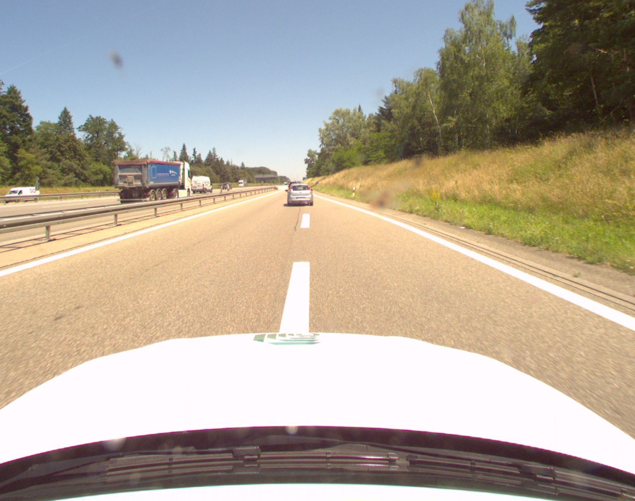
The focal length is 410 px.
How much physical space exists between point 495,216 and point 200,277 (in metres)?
10.4

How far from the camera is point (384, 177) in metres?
39.4

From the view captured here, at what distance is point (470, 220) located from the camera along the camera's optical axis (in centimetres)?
1300

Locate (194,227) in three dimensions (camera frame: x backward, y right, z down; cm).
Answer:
(-1436, -447, -83)

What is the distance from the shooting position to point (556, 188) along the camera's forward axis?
1334cm

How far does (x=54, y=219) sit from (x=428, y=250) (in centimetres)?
974

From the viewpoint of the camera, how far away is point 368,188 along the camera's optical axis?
3756 centimetres

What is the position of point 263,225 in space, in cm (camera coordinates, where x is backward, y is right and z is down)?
(-1498, -204, -95)

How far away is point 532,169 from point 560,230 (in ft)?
22.5

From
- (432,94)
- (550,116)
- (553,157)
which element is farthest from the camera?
(432,94)

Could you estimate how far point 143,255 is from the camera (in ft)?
28.4

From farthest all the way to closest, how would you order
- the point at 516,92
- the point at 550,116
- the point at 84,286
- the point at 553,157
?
the point at 516,92 > the point at 550,116 > the point at 553,157 > the point at 84,286

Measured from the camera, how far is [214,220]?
1678 centimetres

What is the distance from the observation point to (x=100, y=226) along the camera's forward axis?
14445 millimetres

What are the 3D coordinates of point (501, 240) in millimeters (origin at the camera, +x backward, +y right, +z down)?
(-10360, 4382, -306)

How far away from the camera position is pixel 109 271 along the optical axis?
7.12 metres

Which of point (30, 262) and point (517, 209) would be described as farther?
point (517, 209)

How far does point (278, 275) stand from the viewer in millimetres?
6878

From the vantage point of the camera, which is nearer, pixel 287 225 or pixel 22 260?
pixel 22 260

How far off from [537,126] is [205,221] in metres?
26.3

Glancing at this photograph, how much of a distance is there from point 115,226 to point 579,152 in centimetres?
1692

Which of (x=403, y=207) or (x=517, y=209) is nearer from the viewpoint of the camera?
(x=517, y=209)

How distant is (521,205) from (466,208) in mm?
2348
